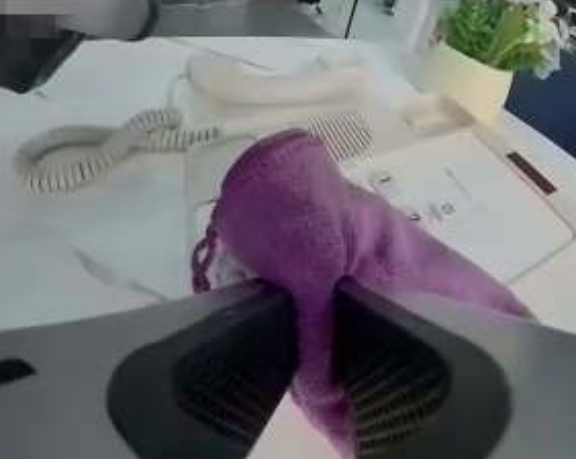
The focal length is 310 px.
Which one's nearer, the spot at pixel (291, 107) or the spot at pixel (344, 141)? Format: JSON Answer: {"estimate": "spot at pixel (344, 141)"}
Answer this for the image: the spot at pixel (262, 237) closer to the camera than the spot at pixel (542, 205)? Format: JSON Answer: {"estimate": true}
i need the depth for the spot at pixel (317, 333)
Use cm. Format: JSON Answer: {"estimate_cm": 10.7}
Could you tell me how far apart the spot at pixel (282, 219) and the spot at pixel (542, 205) really are? Use cm. Format: JSON Answer: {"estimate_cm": 15.8}
How far off is the spot at pixel (282, 219) from whoever took this picture? Use cm. Format: JSON Answer: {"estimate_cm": 10.6}
